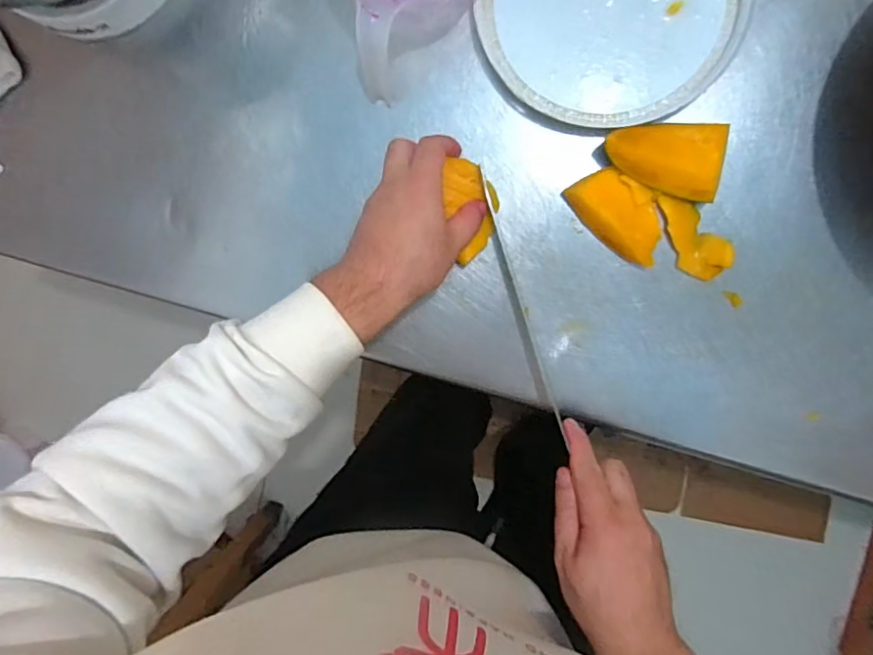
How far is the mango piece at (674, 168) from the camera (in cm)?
42.9
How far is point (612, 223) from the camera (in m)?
0.427
